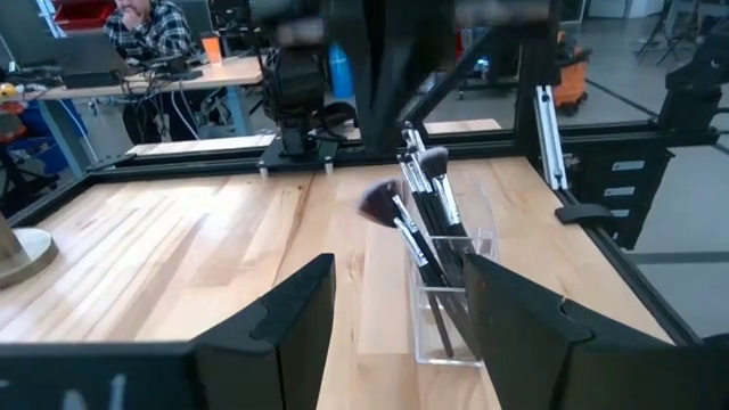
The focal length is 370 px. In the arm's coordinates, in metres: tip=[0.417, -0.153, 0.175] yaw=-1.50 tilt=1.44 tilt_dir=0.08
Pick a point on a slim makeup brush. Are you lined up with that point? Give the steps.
Slim makeup brush: at (381, 206)
Spot straight below the gripper: below the image
Error right in the image: about -0.003 m
Error up in the image: about 0.151 m
Image right, in the arm's axes = (cos(yaw), sin(yaw)) = (cos(-1.50), sin(-1.50)) = (0.071, -0.997)
Image up, in the arm's axes = (-sin(yaw), cos(yaw)) = (0.997, 0.071)
Move = error right * image right + error up * image up = -0.003 * (0.071, -0.997) + 0.151 * (0.997, 0.071) = (0.150, 0.014) m
Goal = tip + move = (0.417, -0.153) + (0.150, 0.014) = (0.567, -0.139) m
Length of the move = sqrt(0.150^2 + 0.014^2) = 0.151 m
Lined up (within 0.02 m)? 0.151 >= 0.02, so no
